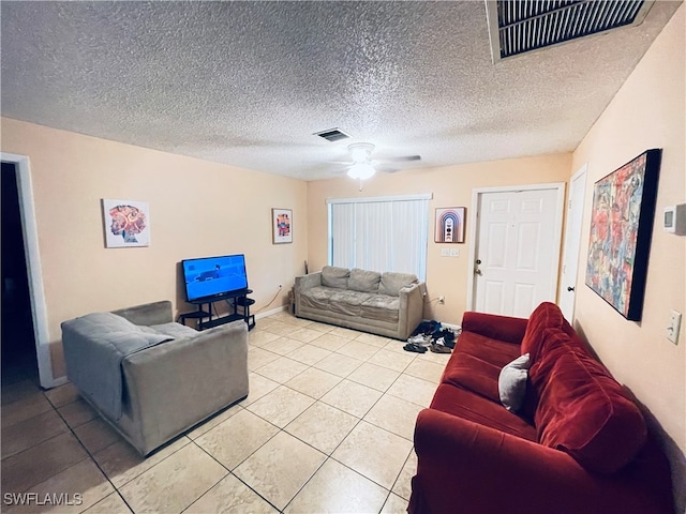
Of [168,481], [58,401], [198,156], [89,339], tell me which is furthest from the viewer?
[198,156]

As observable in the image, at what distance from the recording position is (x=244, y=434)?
206 centimetres

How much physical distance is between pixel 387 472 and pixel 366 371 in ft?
4.06

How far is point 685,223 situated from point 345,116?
1988 mm

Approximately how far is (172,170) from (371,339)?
333cm

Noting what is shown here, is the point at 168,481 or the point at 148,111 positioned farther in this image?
the point at 148,111

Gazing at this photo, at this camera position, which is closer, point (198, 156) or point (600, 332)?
point (600, 332)

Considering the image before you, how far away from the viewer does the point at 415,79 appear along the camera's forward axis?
5.56 ft

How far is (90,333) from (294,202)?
11.8 feet

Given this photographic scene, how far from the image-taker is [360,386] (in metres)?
2.68

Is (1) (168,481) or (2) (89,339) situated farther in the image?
(2) (89,339)

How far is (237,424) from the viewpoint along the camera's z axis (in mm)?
2160

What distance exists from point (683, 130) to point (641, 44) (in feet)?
2.13

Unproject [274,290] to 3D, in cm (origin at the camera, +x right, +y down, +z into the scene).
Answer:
(-120, 59, 491)

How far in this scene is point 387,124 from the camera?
2.42m

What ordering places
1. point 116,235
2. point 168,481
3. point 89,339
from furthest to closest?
point 116,235, point 89,339, point 168,481

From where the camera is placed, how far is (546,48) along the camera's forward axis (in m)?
1.38

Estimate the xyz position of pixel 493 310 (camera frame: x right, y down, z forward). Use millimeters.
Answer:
(2115, 745, 3924)

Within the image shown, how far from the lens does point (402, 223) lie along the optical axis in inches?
178

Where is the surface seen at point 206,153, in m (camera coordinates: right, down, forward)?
(-1.67, -1.27, 3.42)

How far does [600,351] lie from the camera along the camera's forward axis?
1790 millimetres

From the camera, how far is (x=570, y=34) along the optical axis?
1296 millimetres

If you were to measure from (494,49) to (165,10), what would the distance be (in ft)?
4.93
